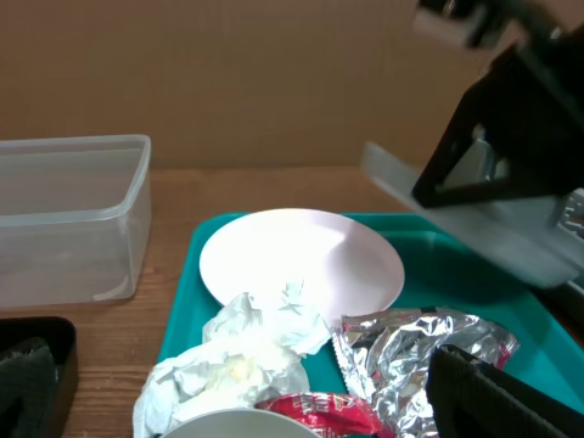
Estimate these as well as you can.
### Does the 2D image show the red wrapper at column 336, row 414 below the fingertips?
yes

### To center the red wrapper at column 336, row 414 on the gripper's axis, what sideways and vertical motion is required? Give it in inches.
2.2in right / 5.4in down

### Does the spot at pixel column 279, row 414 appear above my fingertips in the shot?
no

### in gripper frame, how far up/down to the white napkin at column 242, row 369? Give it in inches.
4.5in down

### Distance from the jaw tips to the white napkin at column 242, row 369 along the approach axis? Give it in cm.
10.5cm

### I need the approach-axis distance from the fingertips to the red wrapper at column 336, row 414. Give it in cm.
9.1cm

